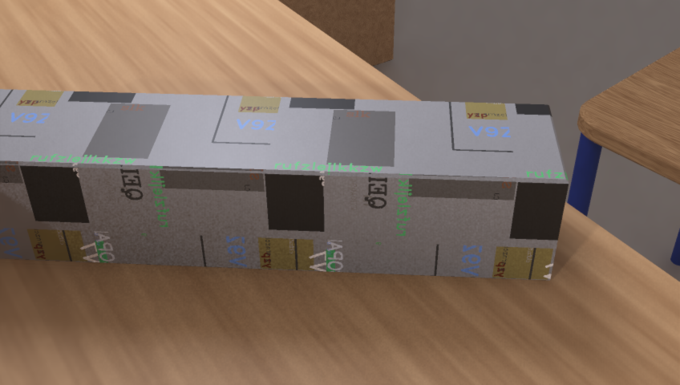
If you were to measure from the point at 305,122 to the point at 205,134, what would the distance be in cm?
2.9

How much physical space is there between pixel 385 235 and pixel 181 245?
0.059 m

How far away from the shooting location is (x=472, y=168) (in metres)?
0.229

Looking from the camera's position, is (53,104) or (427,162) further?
(53,104)

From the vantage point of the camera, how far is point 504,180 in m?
0.226

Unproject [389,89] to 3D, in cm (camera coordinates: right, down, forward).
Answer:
(1.9, -4.1, 33.5)

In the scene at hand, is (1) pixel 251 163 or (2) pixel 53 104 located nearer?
(1) pixel 251 163

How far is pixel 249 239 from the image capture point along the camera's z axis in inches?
9.59

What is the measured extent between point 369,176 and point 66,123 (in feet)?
0.301

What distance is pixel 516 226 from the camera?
23.5 centimetres

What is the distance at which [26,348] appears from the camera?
22.7cm

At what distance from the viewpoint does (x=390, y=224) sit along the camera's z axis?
237mm

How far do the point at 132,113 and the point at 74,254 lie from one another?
1.78 inches

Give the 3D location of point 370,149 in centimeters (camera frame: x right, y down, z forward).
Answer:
(0.8, -1.2, 23.7)

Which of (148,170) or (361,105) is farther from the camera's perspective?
(361,105)

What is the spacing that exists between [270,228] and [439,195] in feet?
0.160

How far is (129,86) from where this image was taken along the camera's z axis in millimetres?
338

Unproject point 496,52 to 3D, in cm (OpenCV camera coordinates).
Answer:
(38.9, -34.7, 210.8)

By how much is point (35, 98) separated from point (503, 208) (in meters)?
0.145

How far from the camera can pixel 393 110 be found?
253 mm

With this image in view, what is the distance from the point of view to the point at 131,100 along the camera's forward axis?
0.259 metres
